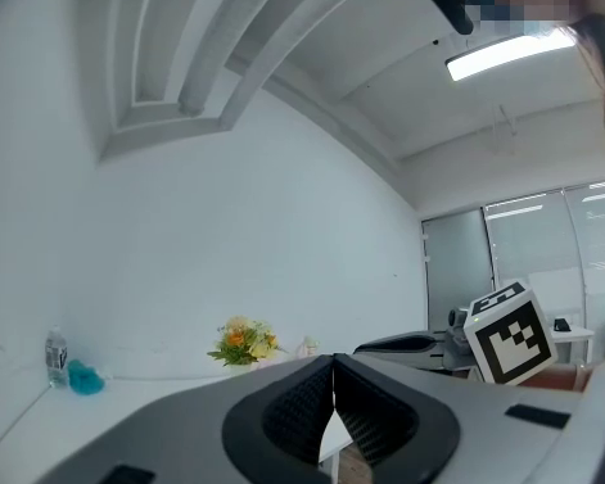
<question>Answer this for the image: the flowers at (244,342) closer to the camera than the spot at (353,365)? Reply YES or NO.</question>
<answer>NO</answer>
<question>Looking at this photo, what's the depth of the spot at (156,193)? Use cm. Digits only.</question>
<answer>71.1</answer>
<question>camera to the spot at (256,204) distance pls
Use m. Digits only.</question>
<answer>0.988</answer>
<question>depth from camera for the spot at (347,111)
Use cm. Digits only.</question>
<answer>191.9</answer>
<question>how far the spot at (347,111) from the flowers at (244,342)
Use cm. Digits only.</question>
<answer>235.5</answer>
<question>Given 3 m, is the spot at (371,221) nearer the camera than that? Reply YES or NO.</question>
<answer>YES</answer>
